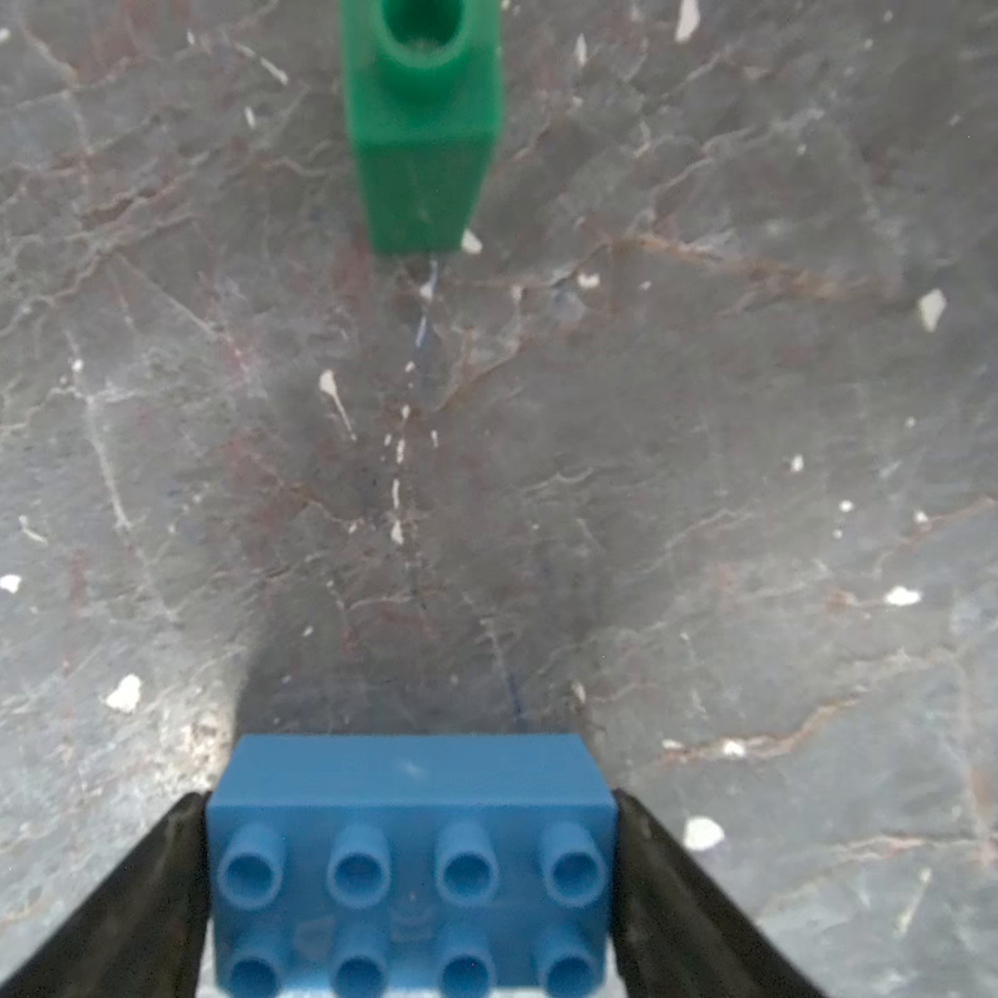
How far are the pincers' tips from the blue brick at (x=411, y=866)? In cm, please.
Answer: 1.1 cm.
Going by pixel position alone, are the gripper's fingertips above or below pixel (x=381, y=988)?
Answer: Above.
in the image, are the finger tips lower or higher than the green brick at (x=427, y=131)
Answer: Lower.
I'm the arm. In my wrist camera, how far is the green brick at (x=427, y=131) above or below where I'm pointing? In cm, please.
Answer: Up by 9.3 cm.
